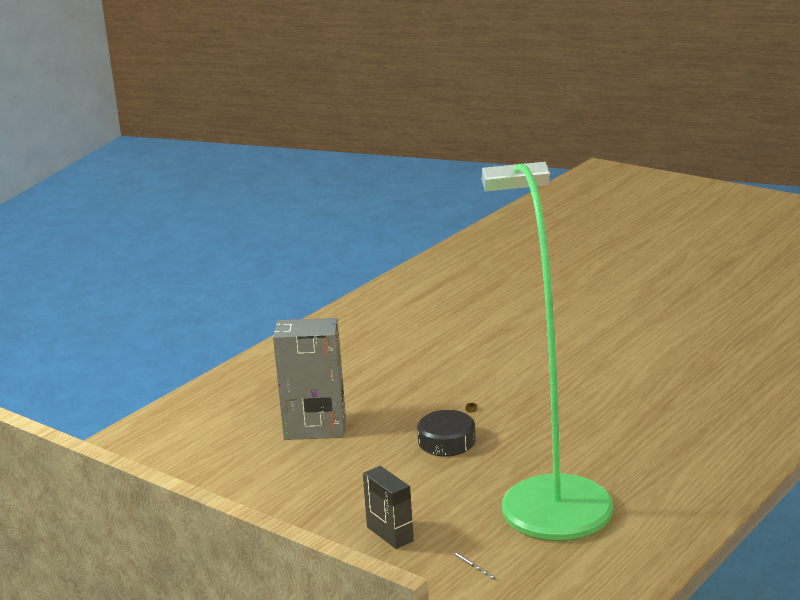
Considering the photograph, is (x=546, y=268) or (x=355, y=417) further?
(x=355, y=417)

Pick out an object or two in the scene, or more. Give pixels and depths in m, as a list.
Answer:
- box (310, 378): 2.122 m

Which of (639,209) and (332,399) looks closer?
(332,399)

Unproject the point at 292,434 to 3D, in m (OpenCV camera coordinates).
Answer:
(-0.161, 0.201, 2.162)

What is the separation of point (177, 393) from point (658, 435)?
0.77 m

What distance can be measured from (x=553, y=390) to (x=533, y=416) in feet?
1.05

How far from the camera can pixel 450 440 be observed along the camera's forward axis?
6.824 ft

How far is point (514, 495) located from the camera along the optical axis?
195.6 cm

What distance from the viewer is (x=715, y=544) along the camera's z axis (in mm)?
1855

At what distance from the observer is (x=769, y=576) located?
289.0cm

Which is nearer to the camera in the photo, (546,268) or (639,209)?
(546,268)

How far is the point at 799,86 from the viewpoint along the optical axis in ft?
15.56

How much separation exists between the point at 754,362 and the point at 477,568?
0.71 meters

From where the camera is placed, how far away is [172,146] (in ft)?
18.66

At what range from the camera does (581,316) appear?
8.202 ft

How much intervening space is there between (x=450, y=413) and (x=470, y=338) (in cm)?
32.7

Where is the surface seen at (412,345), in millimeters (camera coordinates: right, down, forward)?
(21, 77, 2435)

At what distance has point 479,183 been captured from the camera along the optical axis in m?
5.09
